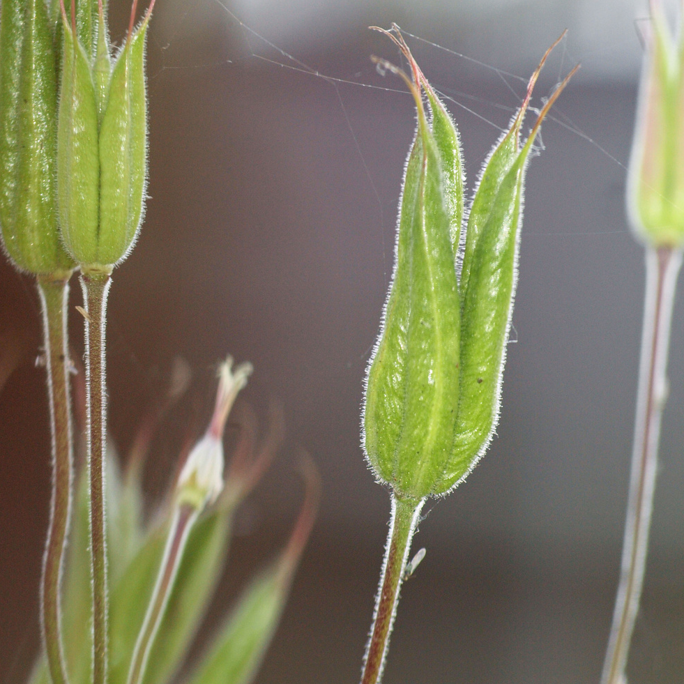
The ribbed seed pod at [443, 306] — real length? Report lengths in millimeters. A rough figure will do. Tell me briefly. 24mm.
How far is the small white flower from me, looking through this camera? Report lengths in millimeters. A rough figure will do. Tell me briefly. It's 63mm away.
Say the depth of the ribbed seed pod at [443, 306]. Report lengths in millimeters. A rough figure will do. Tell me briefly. I'd estimate 51mm.
